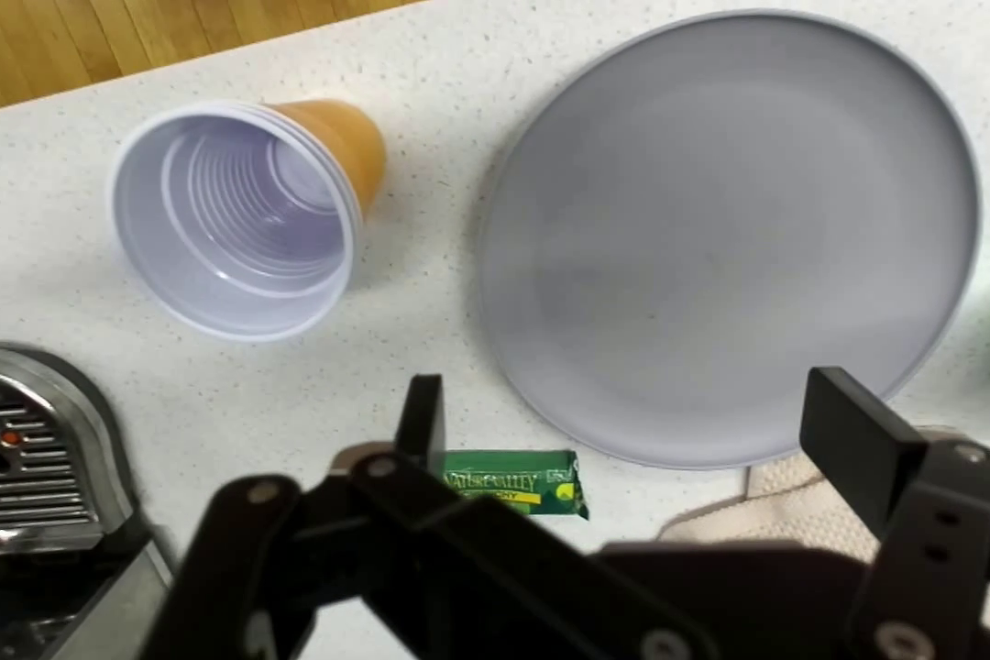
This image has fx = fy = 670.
Prompt: Does nudging the green-wrapped snack bar toward the right edge of the picture mean closing in on the cup sideways?
Options: yes | no
Response: no

Prompt: Compared with the green-wrapped snack bar, does the cup have more room between it and the photo's top edge?
Options: no | yes
Response: no

Prompt: Tap the cup on its left side, camera view. Does the cup end up closer or farther, relative to the green-wrapped snack bar?
Options: closer | farther
Response: closer

